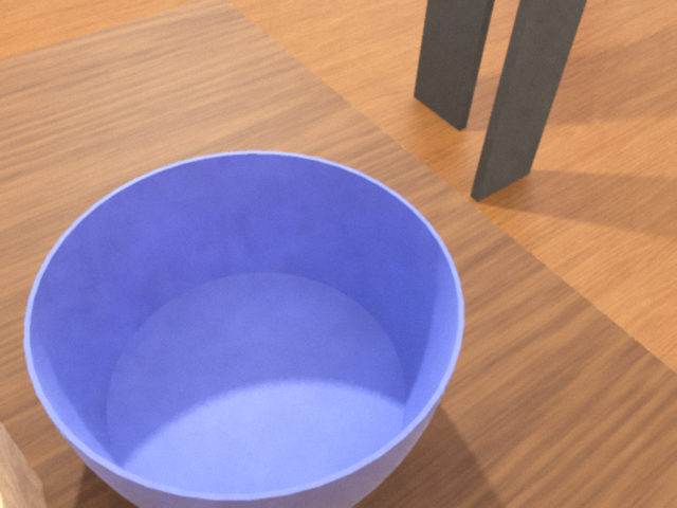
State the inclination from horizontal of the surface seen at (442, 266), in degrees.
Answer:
Approximately 87°
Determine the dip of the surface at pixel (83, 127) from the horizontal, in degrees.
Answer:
Approximately 0°
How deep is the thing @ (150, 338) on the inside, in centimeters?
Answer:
Approximately 11 cm
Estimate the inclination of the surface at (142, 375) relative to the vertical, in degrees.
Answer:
Approximately 90°
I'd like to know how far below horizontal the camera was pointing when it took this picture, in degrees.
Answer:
Approximately 48°
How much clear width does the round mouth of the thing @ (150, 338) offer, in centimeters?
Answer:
Approximately 25 cm
